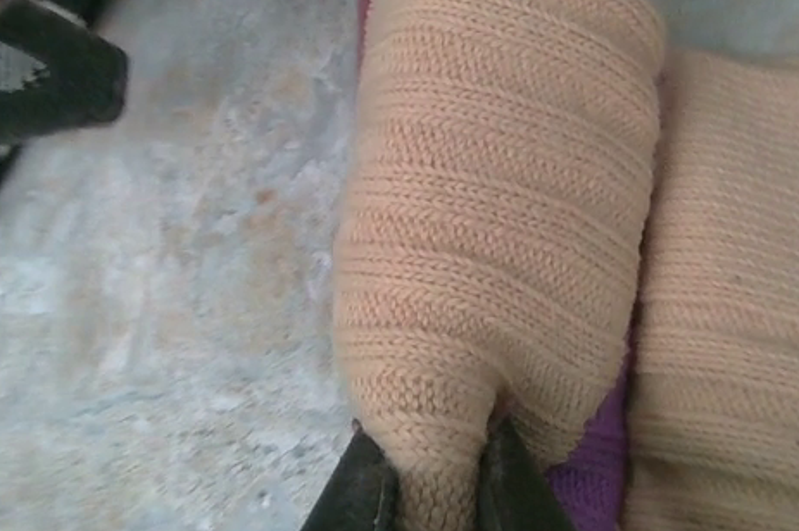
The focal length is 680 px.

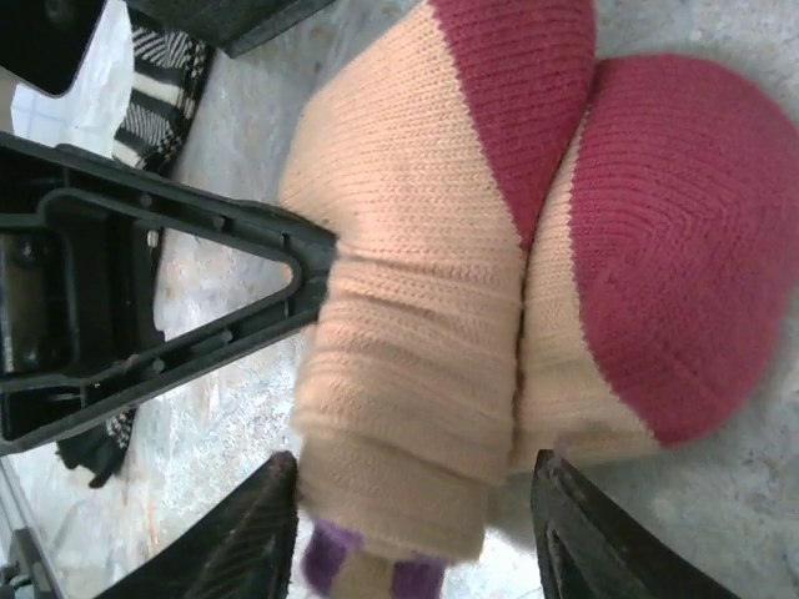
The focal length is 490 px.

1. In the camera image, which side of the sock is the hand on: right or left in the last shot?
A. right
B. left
B
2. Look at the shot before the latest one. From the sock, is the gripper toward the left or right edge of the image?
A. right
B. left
B
